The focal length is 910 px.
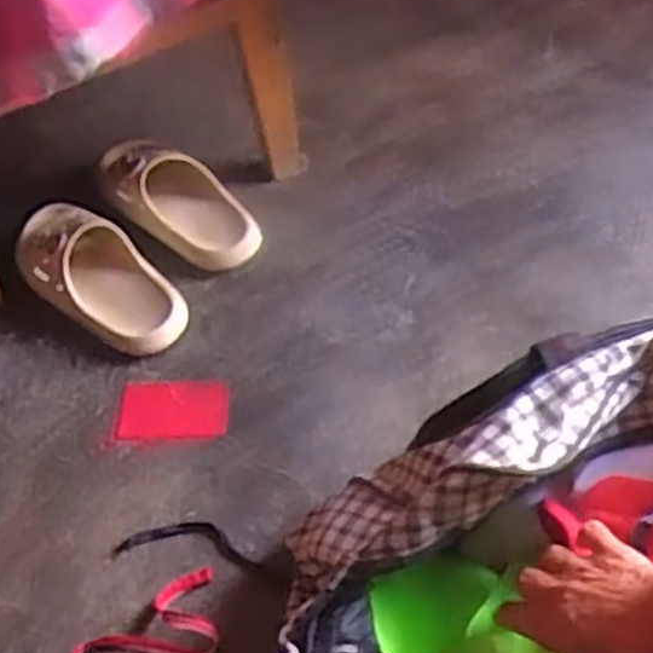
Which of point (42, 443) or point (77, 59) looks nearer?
point (77, 59)

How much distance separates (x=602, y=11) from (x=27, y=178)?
2.535 ft

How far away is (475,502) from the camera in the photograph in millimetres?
585

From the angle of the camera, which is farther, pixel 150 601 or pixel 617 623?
pixel 150 601

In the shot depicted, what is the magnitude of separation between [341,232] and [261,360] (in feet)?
0.574

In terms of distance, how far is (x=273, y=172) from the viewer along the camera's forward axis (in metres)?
1.026

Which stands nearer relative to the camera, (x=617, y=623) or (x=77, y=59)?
(x=617, y=623)

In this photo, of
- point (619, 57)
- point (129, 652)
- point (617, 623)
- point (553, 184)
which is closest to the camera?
point (617, 623)

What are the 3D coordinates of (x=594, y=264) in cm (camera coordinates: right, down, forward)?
(27.3, -6.3, 91.2)

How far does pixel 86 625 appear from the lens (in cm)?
74.6

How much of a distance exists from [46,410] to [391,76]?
0.562 m

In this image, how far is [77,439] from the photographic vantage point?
84.1 centimetres

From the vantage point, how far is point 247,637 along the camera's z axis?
0.728 metres

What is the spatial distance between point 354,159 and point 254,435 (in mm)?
367

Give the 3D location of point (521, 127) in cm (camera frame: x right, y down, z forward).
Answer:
(22.3, -22.8, 103.0)

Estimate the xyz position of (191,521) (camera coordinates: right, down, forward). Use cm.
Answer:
(-11.5, 16.8, 78.8)

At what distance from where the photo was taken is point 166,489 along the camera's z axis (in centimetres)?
80.6

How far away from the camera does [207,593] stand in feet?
2.437

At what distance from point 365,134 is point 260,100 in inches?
5.91

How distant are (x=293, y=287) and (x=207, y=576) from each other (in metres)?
0.310

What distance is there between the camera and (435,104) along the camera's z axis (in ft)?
3.522

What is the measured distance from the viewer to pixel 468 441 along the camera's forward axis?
0.607 meters

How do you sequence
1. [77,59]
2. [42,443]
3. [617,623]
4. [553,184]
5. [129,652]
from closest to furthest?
[617,623] < [77,59] < [129,652] < [42,443] < [553,184]
